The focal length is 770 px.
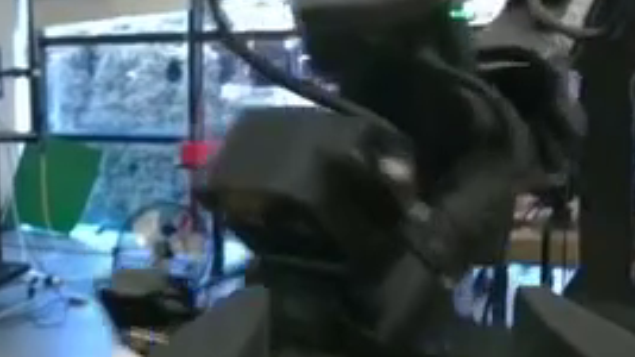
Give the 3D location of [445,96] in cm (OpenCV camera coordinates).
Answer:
(4.6, -2.9, 27.5)

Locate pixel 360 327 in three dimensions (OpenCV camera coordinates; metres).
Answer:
(0.013, 0.044, 0.229)

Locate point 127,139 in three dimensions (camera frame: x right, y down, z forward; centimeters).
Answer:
(-119.8, -24.6, 487.7)

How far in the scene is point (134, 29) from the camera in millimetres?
4946

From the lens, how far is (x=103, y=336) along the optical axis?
3.65 m

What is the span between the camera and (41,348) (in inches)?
135.83

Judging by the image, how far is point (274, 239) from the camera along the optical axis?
9.24 inches

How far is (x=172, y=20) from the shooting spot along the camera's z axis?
192.21 inches

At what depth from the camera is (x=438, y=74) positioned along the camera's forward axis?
0.885 feet

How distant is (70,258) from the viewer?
14.209 feet

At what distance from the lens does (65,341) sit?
3563 millimetres

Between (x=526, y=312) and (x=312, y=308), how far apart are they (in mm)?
137

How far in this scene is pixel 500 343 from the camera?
21.2 centimetres
